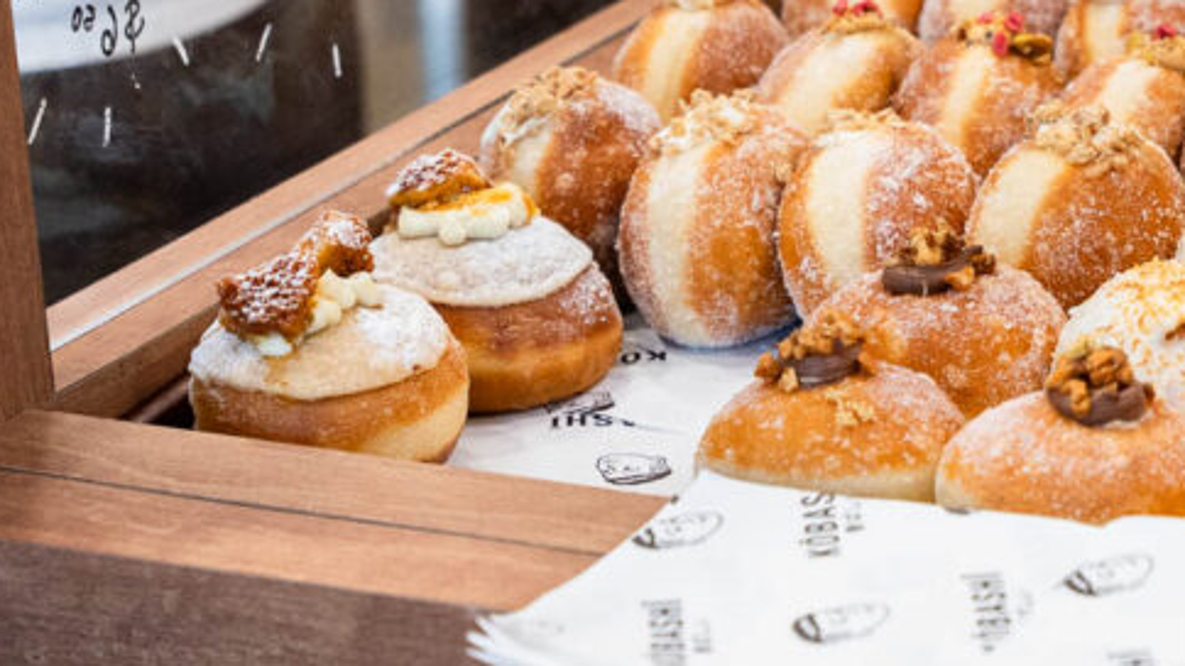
Query: Which is further into the scene, the powdered sugar doughnut @ (865, 202) or the white napkin @ (1014, 625)?
a) the powdered sugar doughnut
b) the white napkin
Result: a
Query: So is pixel (647, 415) further from the camera than 7.6 ft, would you say?
a) No
b) Yes
Result: a
Query: distance camera pixel (363, 339)
a) 7.7 ft
b) 4.4 ft
c) 2.5 ft
d) 13.4 ft
Result: b
Query: How far are the white napkin @ (1014, 625) and pixel (1161, 319) from each other?
a) 1.6 ft
b) 0.8 ft
c) 0.6 ft
d) 1.1 ft
Result: c
Query: How far is the powdered sugar doughnut @ (865, 202) to pixel (647, 415)?
a) 0.3 ft
b) 0.6 ft
c) 0.2 ft
Result: a
Query: i need the depth for pixel (1161, 319)
a) 4.3 ft
b) 2.5 ft
Result: a
Query: Can you estimate how far pixel (363, 339) is from pixel (1058, 628)?
a) 1.0 ft
b) 1.7 ft
Result: a
